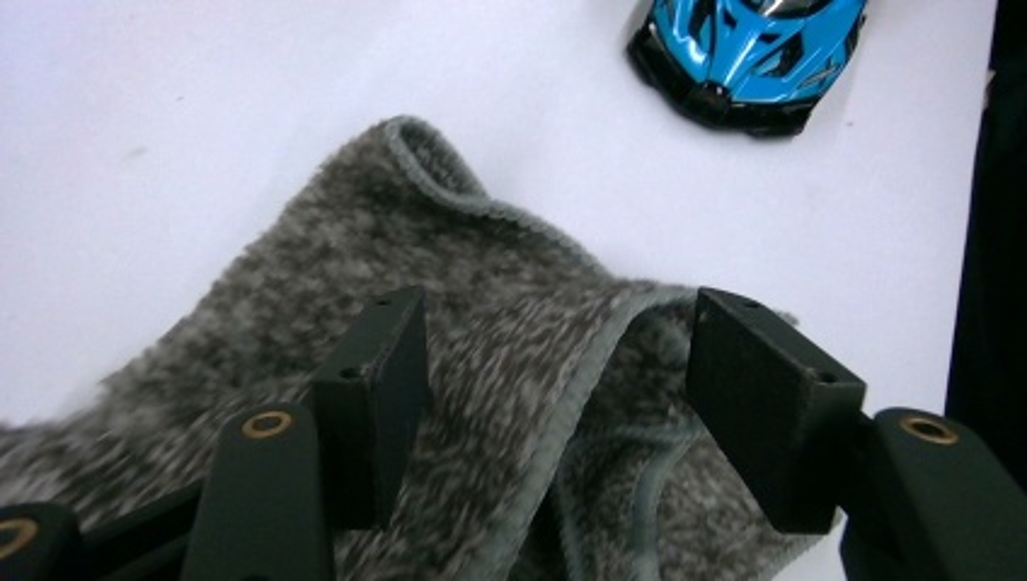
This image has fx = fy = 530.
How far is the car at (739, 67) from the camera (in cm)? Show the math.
Actual size ≈ 7.0 cm
Edges: (638, 67), (844, 67)
Size in the image = 844 - 638 = 206 px
Distance from the camera = focal length × actual size / size in the image = 530 × 7.0 / 206 = 18.0 cm
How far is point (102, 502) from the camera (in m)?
0.089
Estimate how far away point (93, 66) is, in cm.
16.8
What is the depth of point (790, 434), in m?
0.071
